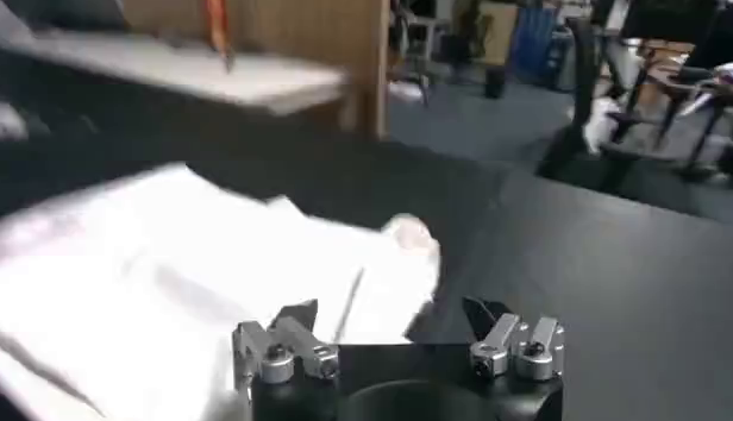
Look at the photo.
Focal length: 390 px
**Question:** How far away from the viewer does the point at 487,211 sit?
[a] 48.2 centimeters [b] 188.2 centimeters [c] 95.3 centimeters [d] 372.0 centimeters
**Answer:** a

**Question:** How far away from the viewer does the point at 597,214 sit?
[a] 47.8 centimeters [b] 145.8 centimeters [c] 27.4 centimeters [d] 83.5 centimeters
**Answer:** a

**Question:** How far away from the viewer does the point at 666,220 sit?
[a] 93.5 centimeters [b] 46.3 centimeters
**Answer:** b

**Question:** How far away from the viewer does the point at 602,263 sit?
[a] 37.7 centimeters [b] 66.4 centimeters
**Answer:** a

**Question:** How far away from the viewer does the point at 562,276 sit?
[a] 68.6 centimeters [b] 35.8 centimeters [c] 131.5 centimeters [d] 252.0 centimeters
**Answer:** b

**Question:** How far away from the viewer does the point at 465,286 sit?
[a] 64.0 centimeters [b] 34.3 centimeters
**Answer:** b

